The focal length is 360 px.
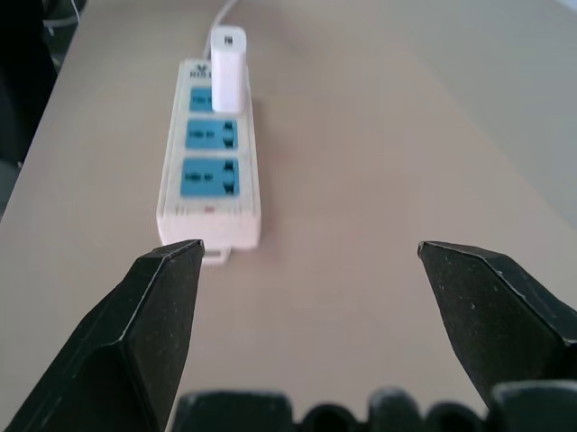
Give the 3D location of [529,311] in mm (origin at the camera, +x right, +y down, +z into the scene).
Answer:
(44, 17, 62)

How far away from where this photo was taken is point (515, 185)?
0.989ft

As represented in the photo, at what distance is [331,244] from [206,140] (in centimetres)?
11.1

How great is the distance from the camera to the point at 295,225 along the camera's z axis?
25.1 centimetres

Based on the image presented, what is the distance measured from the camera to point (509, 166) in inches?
12.47

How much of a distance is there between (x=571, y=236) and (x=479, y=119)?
0.483ft

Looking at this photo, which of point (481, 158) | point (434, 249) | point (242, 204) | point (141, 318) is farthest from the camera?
point (481, 158)

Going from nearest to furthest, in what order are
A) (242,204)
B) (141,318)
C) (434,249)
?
(141,318)
(434,249)
(242,204)

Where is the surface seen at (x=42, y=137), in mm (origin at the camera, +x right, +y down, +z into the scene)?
(-183, -60, 268)

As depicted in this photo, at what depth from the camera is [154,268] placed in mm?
72

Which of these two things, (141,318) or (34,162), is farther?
(34,162)

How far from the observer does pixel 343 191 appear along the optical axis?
28.1cm

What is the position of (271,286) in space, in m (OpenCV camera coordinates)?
(-0.007, 0.043, 0.216)

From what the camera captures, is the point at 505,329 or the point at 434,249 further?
the point at 434,249

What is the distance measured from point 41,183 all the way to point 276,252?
0.166m

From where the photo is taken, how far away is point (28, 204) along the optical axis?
0.226 metres

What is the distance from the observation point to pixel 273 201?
0.262 m

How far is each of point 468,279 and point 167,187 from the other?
0.570 feet

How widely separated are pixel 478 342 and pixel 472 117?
0.347 m

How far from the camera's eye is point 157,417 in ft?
0.216

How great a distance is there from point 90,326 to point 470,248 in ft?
0.269

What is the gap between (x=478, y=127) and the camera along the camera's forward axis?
35.1 cm
